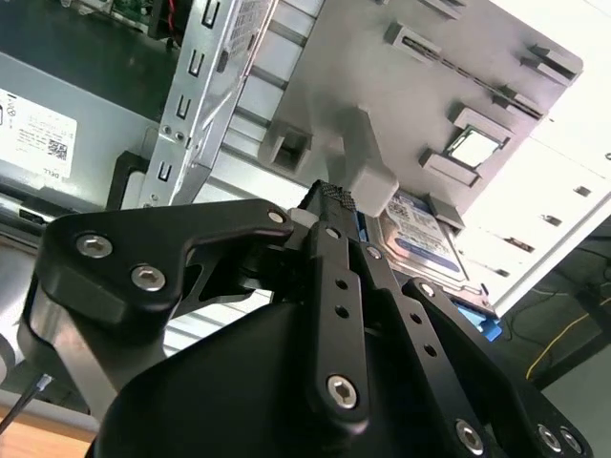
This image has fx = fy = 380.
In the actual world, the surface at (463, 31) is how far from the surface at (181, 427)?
The distance is about 0.344m.
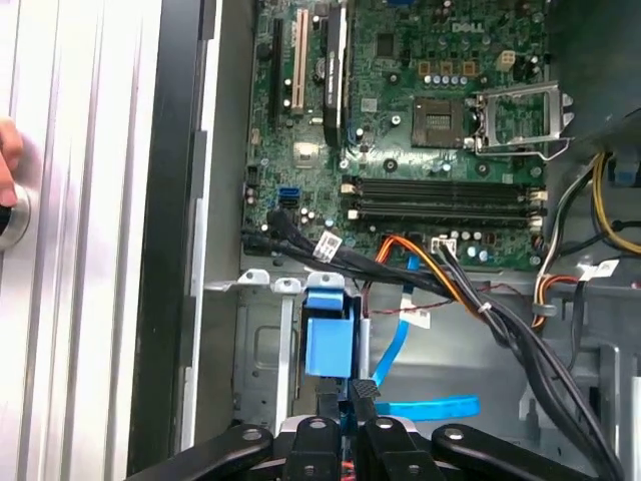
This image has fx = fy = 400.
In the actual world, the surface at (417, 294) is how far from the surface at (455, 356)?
The distance is about 0.086m.
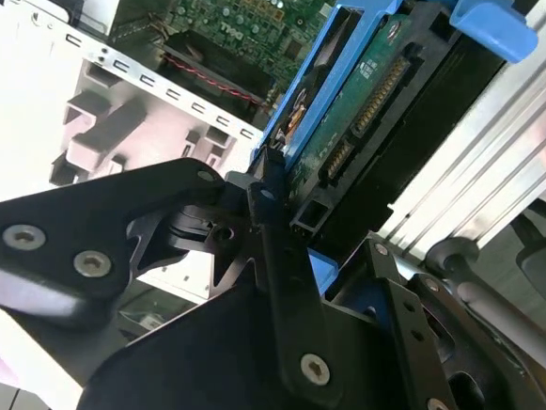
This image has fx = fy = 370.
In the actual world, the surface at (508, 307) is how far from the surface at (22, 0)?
The distance is about 0.643m.
